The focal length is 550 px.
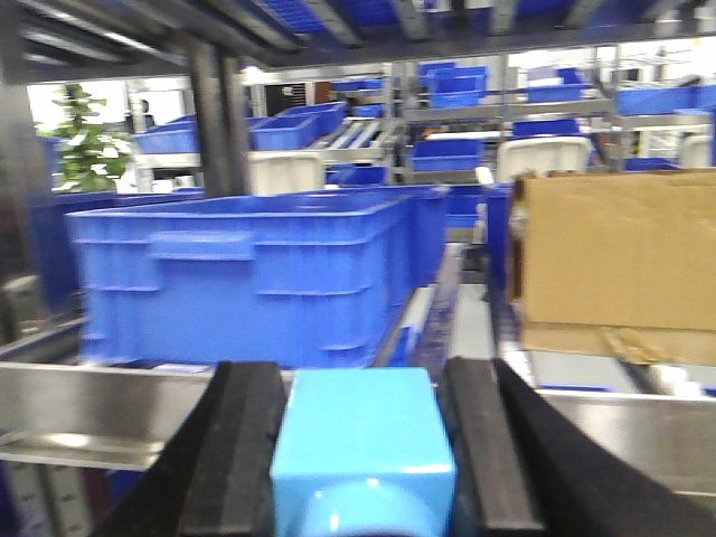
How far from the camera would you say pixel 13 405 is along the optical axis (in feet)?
1.80

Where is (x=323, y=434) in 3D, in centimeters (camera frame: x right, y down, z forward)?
(-0.6, 3.0, 9.1)

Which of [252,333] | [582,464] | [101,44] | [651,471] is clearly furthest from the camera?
[101,44]

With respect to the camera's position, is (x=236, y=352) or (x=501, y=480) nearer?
(x=501, y=480)

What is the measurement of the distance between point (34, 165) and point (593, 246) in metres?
0.63

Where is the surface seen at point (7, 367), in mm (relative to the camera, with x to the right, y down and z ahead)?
(-342, 114, 541)

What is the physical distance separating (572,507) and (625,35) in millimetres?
1270

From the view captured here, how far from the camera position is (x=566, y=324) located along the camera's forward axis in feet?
1.84

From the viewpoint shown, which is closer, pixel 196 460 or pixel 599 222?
pixel 196 460

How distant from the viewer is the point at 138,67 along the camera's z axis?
4.198ft

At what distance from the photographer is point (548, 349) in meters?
0.57

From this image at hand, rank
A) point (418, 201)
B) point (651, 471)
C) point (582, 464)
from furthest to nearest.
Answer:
1. point (418, 201)
2. point (651, 471)
3. point (582, 464)

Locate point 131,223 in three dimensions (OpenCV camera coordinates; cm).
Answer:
(-22.6, -2.7, 55.0)

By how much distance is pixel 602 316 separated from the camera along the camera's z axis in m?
0.55

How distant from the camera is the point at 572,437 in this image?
83 mm

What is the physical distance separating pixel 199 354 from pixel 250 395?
49.0 centimetres

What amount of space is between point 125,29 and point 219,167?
11.01 inches

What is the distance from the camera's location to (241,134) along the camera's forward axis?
3.554 feet

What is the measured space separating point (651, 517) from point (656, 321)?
0.53m

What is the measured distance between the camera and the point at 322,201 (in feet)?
3.09

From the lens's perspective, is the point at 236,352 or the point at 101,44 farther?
the point at 101,44

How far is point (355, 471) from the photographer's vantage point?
0.272 ft

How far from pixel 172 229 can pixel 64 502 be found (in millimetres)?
459
